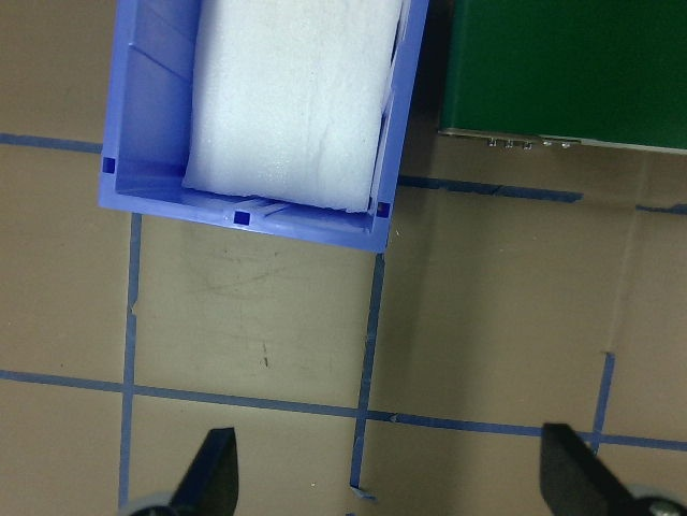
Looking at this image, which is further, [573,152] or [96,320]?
[96,320]

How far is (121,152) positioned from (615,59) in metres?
0.38

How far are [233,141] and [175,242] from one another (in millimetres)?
119

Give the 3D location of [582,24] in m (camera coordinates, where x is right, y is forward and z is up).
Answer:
(0.177, 0.386, 0.181)

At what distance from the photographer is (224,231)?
1.579 ft

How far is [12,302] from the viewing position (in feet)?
1.63

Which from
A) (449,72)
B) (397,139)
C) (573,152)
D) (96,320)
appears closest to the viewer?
(397,139)

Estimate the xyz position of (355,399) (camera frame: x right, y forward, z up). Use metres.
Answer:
(0.003, 0.514, -0.144)

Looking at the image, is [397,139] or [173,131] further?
[173,131]

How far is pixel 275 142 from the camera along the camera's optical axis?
1.428 ft

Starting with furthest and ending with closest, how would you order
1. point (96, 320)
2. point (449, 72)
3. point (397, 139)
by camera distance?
point (96, 320)
point (449, 72)
point (397, 139)

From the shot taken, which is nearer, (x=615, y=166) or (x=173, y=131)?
(x=173, y=131)

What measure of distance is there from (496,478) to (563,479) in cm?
44.3

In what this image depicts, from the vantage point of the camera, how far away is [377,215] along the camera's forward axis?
35.3 cm

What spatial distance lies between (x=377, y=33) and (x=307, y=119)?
9.1 centimetres

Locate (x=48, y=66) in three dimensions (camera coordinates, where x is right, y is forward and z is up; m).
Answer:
(-0.274, 0.450, 0.174)

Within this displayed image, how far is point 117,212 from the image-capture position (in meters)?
0.48

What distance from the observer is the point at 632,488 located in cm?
52.9

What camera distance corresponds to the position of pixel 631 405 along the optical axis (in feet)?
1.71

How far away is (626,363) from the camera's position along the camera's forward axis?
1.690ft

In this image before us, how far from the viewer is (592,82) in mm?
394

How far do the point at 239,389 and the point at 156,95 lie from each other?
291 mm

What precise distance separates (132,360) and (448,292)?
325 millimetres
